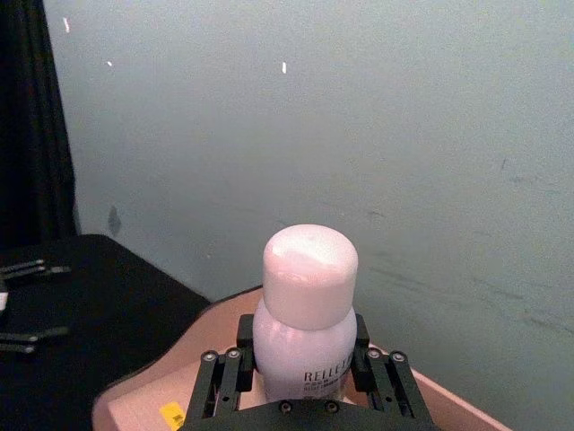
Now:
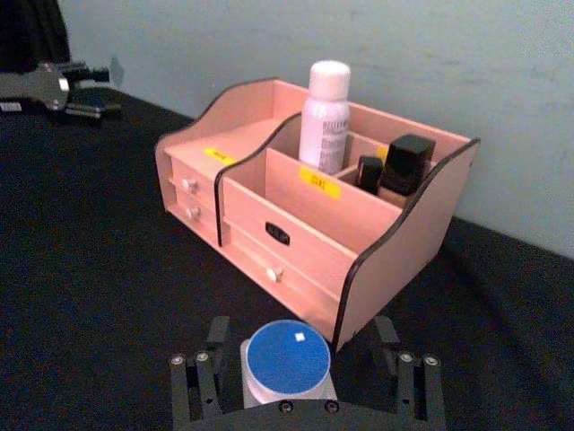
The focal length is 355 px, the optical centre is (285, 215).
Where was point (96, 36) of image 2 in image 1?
[100, 187]
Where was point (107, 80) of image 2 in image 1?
[66, 280]
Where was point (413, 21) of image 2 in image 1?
[451, 235]
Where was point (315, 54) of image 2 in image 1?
hidden
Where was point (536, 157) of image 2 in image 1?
out of view
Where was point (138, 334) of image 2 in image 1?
out of view
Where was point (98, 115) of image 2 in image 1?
[31, 348]
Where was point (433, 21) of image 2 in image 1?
[478, 241]
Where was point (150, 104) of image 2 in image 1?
[143, 262]
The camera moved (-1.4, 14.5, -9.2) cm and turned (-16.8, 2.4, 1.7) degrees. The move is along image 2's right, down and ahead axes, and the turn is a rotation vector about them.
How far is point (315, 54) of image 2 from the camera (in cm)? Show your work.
In image 1: hidden, so can't triangulate
Depth: about 50.1 cm
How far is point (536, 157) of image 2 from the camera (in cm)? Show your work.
In image 1: out of view, so can't triangulate
Depth: about 38.7 cm
